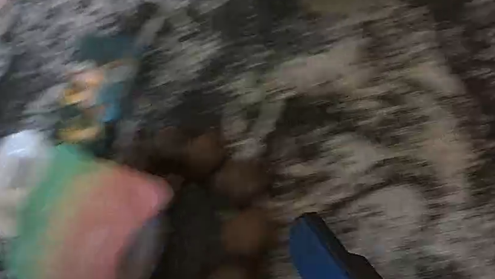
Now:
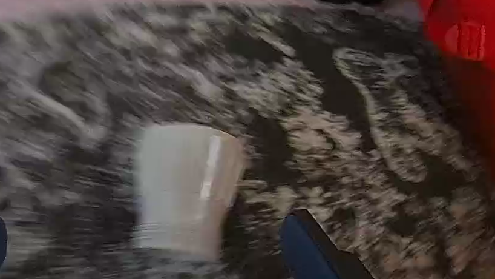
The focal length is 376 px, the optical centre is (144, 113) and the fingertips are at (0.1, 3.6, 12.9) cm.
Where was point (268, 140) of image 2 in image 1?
out of view
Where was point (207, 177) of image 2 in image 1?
out of view
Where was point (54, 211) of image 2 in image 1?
[214, 14]
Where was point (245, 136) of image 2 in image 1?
out of view
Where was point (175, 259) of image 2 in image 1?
[350, 10]
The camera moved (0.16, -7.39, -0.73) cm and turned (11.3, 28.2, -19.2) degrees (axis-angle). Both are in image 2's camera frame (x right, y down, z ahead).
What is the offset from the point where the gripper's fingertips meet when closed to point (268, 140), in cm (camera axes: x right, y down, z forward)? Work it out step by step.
Match in image 1: out of view, so can't triangulate
Estimated depth ≈ 24.9 cm
Right of the camera ≈ 8.6 cm
Down from the camera ≈ 1.9 cm
From the fingertips = (right, down, depth) - fingertips = (8.6, 1.9, 24.9) - (0.1, 3.6, 12.9) = (8.5, -1.7, 12.0) cm
Between the fingers? no
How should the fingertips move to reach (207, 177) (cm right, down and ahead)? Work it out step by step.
Match in image 1: out of view, so can't triangulate
Estimated depth ≈ 17.5 cm
Right of the camera = (x - centre x) × depth / focal length = (207 - 144) × 17.5 / 376 = 2.9 cm
Down from the camera = (y - centre y) × depth / focal length = (177 - 113) × 17.5 / 376 = 3.0 cm
From the fingertips = (right, down, depth) - fingertips = (2.9, 3.0, 17.5) - (0.1, 3.6, 12.9) = (2.8, -0.6, 4.6) cm
Between the fingers? no
